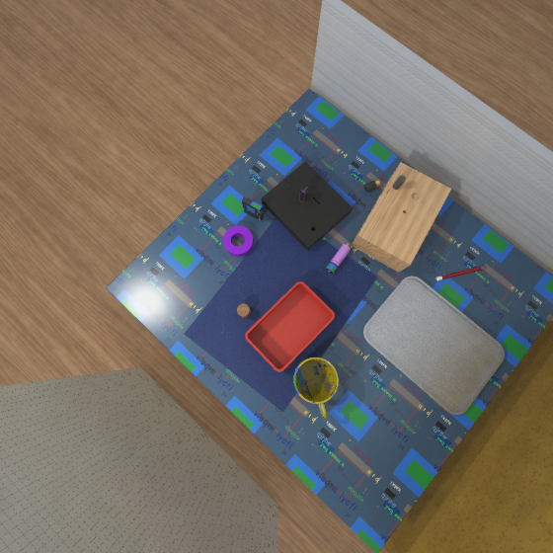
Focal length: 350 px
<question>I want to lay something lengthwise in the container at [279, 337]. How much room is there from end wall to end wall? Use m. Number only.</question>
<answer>0.159</answer>
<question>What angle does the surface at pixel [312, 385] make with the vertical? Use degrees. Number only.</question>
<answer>90</answer>
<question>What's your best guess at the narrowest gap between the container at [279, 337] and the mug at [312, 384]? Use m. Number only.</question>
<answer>0.014</answer>
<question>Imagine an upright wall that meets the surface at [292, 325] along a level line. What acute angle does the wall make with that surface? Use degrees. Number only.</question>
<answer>90</answer>
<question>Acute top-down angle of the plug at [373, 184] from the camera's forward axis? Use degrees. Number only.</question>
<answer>67</answer>
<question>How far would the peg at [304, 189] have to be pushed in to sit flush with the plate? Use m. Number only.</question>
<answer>0.045</answer>
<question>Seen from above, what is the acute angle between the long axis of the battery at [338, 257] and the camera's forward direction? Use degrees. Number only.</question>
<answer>36</answer>
